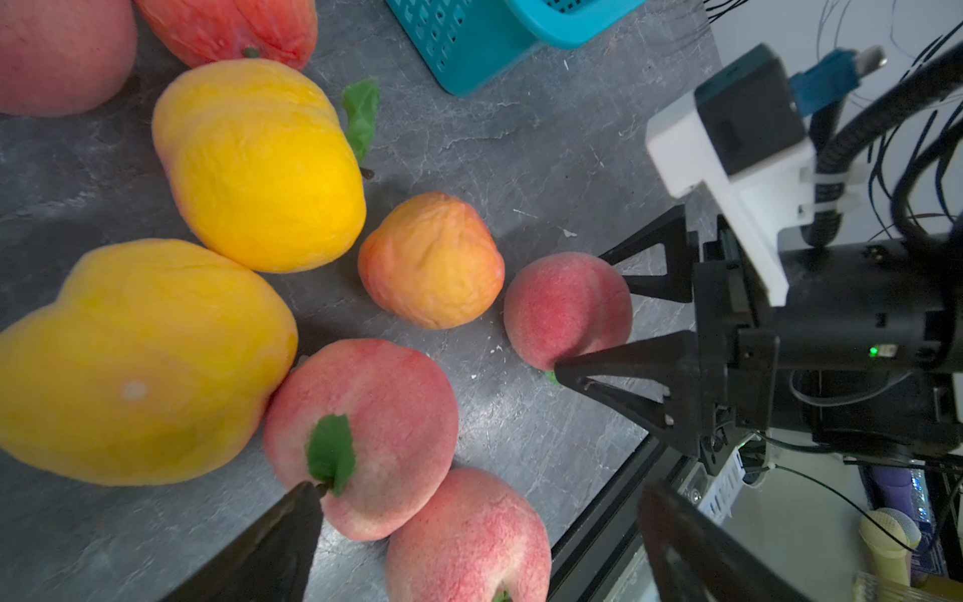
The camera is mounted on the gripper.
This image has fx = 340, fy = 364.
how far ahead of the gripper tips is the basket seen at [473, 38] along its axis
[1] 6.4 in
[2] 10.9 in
1

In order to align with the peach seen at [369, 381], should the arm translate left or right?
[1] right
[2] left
2

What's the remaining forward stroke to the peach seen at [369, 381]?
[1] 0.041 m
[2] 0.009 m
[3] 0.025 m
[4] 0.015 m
1

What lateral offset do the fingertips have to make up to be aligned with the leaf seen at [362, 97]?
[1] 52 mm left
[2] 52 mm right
1

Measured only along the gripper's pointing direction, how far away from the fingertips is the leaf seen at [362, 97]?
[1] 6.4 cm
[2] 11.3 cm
2

